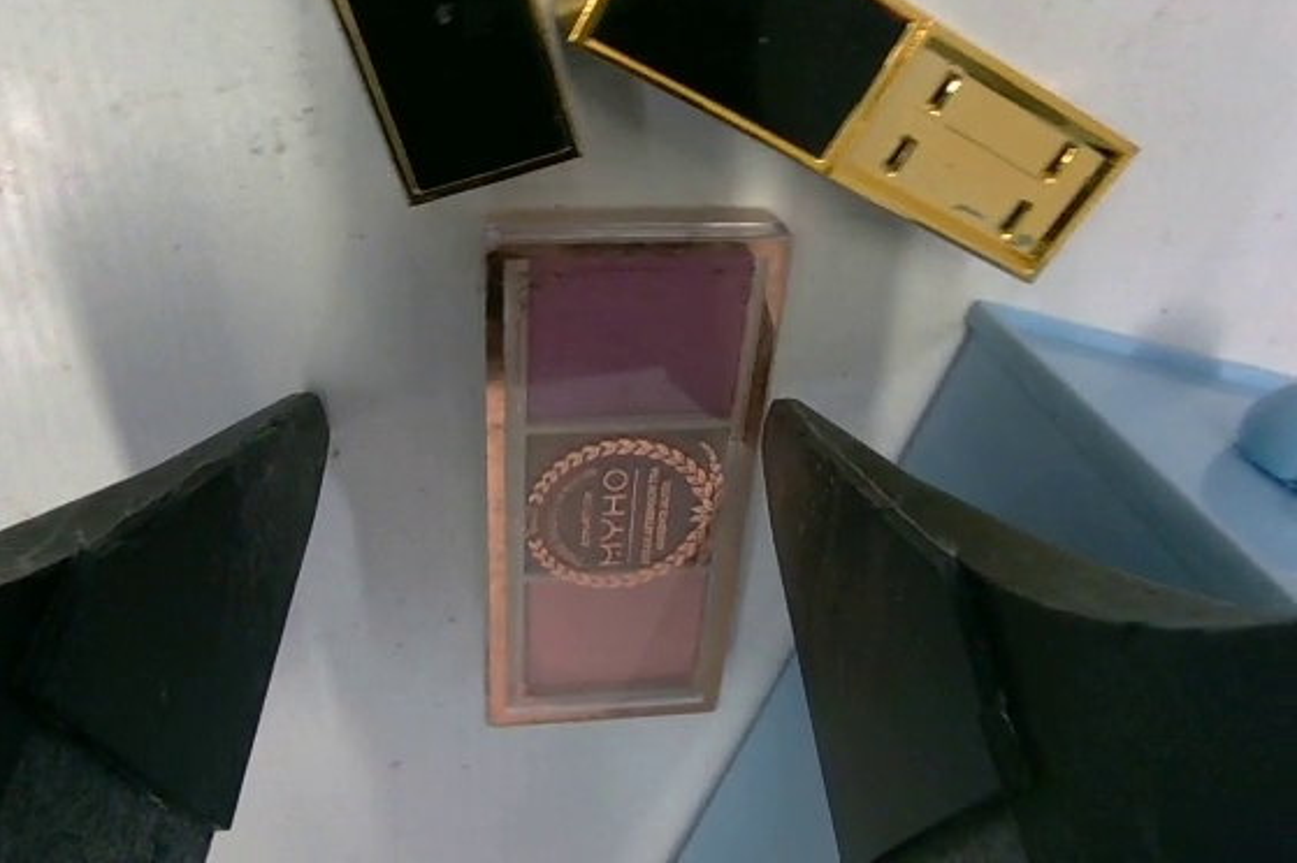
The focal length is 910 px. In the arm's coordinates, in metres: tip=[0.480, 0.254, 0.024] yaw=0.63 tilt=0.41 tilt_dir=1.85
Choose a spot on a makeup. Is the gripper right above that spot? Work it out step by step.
Makeup: at (634, 318)
Going straight down, the gripper lands at: (539, 416)
Gap right in the picture ~ 0.015 m
Gap up in the picture ~ 0.019 m
Picture right, in the arm's axes = (cos(yaw), sin(yaw)) = (cos(0.63), sin(0.63)) = (0.808, 0.589)
Picture up, in the arm's axes = (-sin(yaw), cos(yaw)) = (-0.589, 0.808)
Move = gap right * picture right + gap up * picture up = 0.015 * (0.808, 0.589) + 0.019 * (-0.589, 0.808) = (0.001, 0.024) m
New position = tip + move = (0.480, 0.254) + (0.001, 0.024) = (0.481, 0.278) m
Length of the move = sqrt(0.001**2 + 0.024**2) = 0.024 m
Lined up (within 0.02 m)? 0.024 >= 0.02, so no
